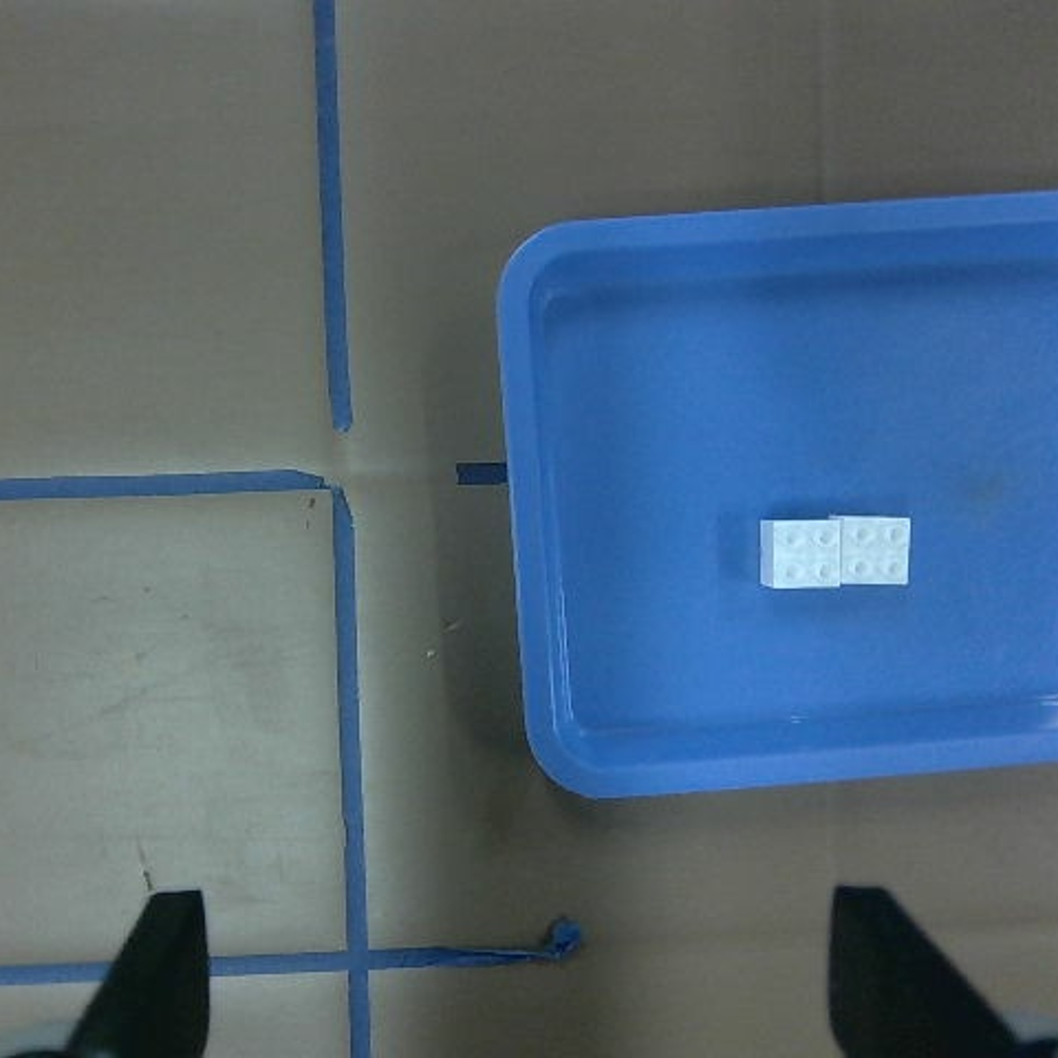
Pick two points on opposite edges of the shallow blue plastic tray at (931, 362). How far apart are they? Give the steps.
True span ≈ 26.5 cm
Edges: (817, 208), (855, 776)
Span in the image = √((855 - 817)² + (776 - 208)²) = 569 px
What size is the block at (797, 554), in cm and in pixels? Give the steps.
True span ≈ 3.6 cm
Edges: (761, 554), (838, 554)
Span in the image = 838 - 761 = 77 px
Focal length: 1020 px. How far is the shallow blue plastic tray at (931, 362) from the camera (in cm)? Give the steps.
Depth = focal length · true span / span in the image = 1020 · 26.5 / 569 = 47.5 cm
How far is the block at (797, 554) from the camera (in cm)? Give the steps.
Depth = focal length · true span / span in the image = 1020 · 3.6 / 77 = 47.7 cm
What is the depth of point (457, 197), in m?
0.494
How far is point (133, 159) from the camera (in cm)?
49.0
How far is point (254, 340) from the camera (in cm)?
49.6
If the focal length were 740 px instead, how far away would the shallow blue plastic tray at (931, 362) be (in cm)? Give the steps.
Depth = focal length · true span / span in the image = 740 · 26.5 / 569 = 34.5 cm
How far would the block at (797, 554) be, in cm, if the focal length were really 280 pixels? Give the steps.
Depth = focal length · true span / span in the image = 280 · 3.6 / 77 = 13.1 cm
